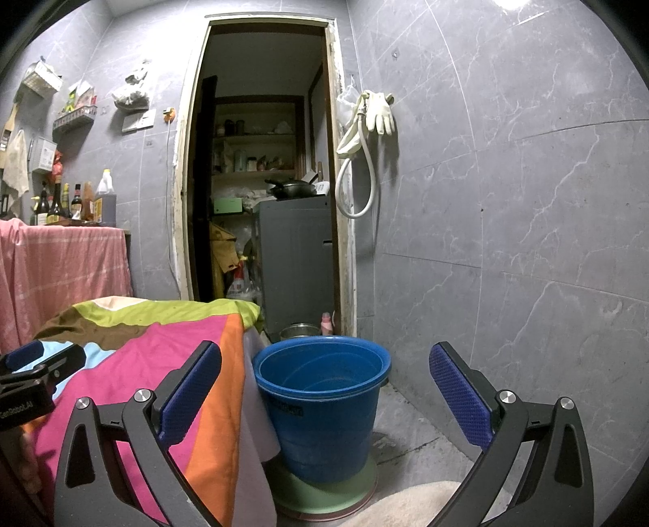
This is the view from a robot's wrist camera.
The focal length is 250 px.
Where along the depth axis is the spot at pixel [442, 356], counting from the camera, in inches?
4.0

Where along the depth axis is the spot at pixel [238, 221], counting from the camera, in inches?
80.5

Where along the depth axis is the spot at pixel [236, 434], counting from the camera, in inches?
8.8

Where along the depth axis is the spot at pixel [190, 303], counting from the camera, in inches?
22.0

